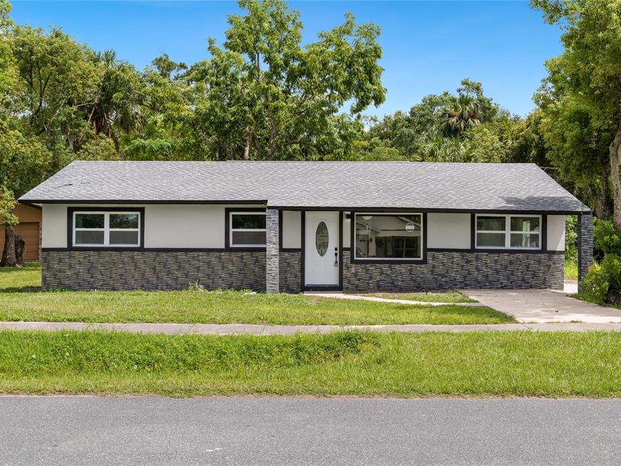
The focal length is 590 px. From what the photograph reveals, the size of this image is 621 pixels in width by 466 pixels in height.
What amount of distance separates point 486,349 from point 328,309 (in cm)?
473

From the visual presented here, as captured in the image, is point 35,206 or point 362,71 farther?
point 362,71

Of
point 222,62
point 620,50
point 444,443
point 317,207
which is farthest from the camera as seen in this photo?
point 222,62

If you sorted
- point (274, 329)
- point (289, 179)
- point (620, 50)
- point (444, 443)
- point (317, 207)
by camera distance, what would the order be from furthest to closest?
point (289, 179) > point (317, 207) > point (620, 50) > point (274, 329) > point (444, 443)

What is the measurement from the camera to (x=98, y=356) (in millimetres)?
8164

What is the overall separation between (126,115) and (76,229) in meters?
19.1

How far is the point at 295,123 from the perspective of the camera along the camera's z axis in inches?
1113

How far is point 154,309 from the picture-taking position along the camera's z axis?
1223cm

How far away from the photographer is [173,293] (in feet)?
50.2

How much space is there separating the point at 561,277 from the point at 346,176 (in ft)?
24.1

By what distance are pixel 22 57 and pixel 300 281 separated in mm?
20451

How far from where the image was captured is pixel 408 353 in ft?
27.1

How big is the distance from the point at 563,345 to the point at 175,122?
25854 mm

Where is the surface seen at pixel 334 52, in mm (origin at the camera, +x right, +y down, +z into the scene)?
(1120, -8447, 27705)

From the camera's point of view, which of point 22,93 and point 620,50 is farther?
point 22,93

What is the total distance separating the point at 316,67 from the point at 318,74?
438 mm

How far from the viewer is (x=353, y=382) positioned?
6.97 meters

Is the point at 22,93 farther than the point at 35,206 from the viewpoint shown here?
Yes

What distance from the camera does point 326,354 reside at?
8294mm

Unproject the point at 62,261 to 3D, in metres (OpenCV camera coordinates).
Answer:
(-7.04, 0.80, 16.94)

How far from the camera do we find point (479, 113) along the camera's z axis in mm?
51183

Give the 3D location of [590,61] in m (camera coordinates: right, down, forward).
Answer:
(6.28, -3.85, 13.20)

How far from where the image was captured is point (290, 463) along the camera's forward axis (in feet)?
15.3
